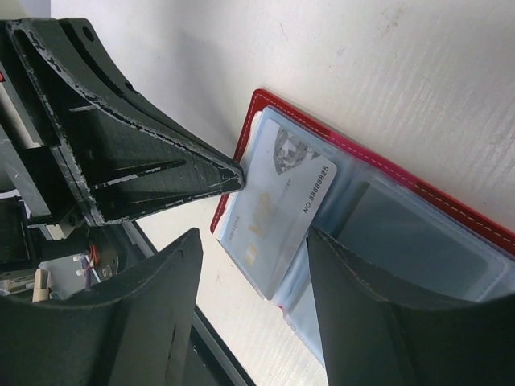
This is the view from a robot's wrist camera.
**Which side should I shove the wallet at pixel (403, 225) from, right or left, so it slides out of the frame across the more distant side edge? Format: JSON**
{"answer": "right"}

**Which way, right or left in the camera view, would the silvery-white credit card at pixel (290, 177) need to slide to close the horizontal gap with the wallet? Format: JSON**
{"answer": "right"}

